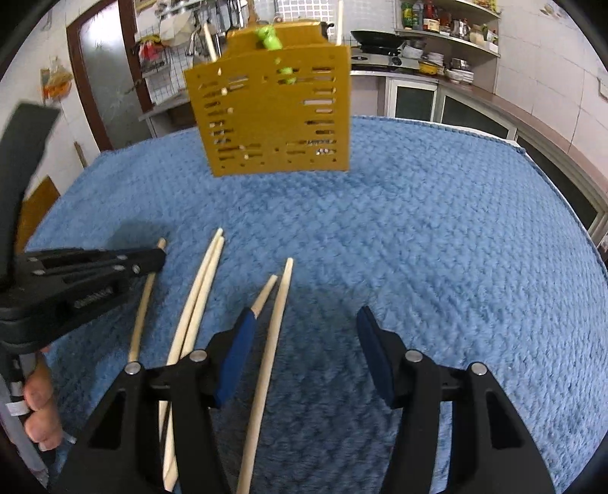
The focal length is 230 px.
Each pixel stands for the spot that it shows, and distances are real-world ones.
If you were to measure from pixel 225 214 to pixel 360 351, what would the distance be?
0.514 ft

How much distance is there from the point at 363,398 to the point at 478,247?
0.147 meters

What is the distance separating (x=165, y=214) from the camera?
21.0cm

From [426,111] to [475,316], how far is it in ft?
4.319

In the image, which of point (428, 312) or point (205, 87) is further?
point (205, 87)

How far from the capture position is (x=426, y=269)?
0.481ft

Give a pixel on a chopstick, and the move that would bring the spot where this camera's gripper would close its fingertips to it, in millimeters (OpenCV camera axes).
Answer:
(279,304), offset (-16, -4, 6)

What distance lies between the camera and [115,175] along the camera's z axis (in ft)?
1.024

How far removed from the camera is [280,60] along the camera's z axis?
0.487ft

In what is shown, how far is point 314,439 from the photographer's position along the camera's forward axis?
8.7cm

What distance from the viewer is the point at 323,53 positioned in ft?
0.467

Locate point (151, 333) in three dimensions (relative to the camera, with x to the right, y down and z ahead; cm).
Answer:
(-10.5, 5.7, 12.8)

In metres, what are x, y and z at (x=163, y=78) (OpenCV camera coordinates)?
(-0.955, -1.151, 1.040)

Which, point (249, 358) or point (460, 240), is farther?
point (460, 240)

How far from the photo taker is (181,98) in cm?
82.0

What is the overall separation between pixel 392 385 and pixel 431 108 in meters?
1.404

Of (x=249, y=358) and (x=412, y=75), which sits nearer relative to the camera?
(x=249, y=358)

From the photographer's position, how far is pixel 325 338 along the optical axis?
12.4 cm
